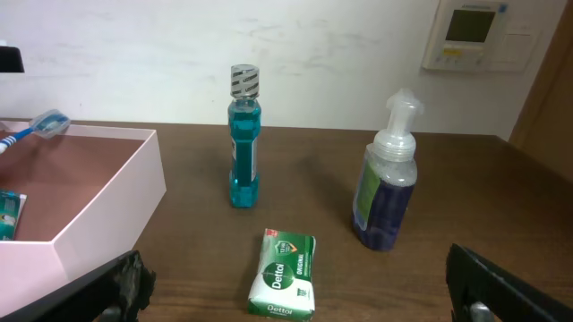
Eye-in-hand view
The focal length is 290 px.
1. How far away from the fingertips is the bottle at column 389, row 175? Use a full sentence.
The distance separating the bottle at column 389, row 175 from the fingertips is 227 millimetres.
2. Estimate the distance between the camera and the green soap pack at column 281, row 295. Use a full sentence.
Along the camera's viewing axis, the green soap pack at column 281, row 295 is 243 millimetres out.
3. To center the green soap pack at column 281, row 295 on the gripper's axis, what sideways and vertical motion is required? Use a full sentence.
The horizontal and vertical correction to target the green soap pack at column 281, row 295 is 3 millimetres left and 133 millimetres down.
